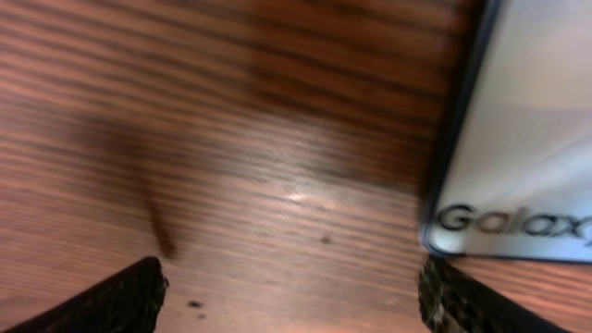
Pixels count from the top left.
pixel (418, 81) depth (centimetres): 6.3
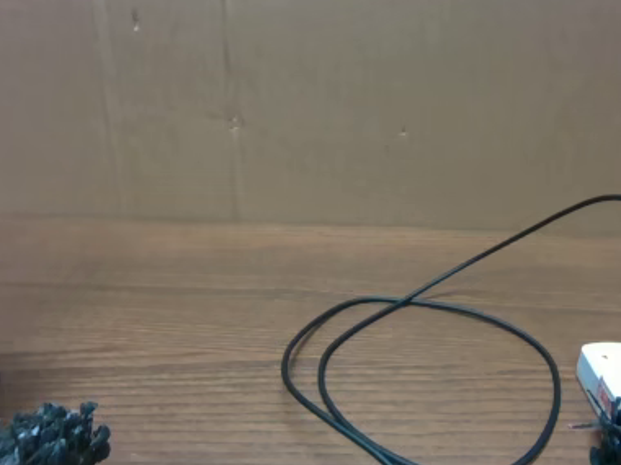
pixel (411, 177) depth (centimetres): 59.7
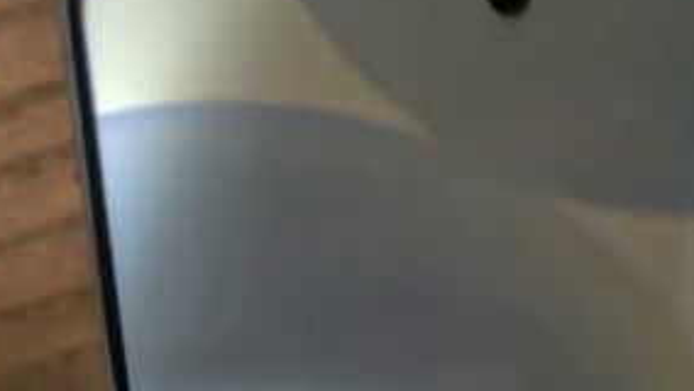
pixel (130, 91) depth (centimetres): 7.4
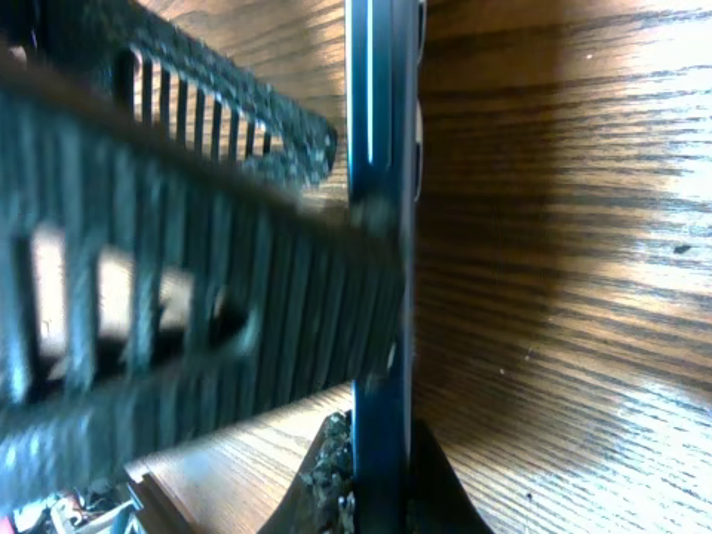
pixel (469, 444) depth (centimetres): 13.2
